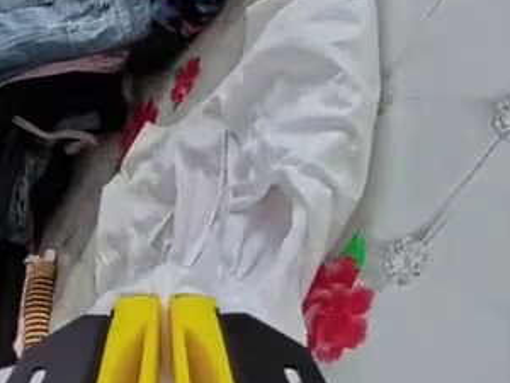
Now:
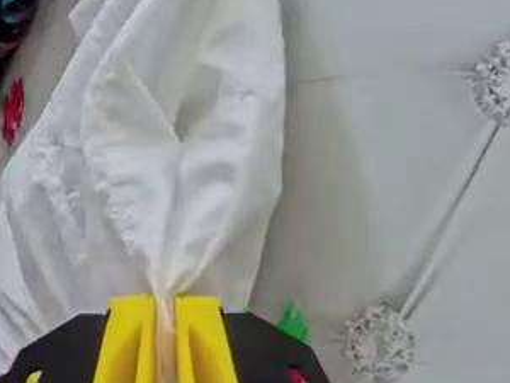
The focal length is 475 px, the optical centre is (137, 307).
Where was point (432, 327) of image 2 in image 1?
[438, 252]
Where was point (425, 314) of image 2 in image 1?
[436, 243]
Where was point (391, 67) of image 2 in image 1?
[450, 98]
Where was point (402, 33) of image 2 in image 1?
[461, 79]
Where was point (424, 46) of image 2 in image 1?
[471, 89]
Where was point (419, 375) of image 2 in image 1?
[425, 280]
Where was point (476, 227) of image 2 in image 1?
[475, 195]
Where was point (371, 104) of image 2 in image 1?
[433, 118]
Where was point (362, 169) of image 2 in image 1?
[419, 155]
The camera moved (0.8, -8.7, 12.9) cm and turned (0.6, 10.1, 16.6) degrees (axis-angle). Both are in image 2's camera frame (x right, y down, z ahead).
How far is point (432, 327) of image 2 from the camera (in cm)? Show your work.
Same point in image 1: (438, 252)
Lens distortion: too large to triangulate
Depth ≈ 16.8 cm
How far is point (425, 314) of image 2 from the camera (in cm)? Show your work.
Same point in image 1: (436, 243)
Lens distortion: too large to triangulate
Depth ≈ 17.0 cm
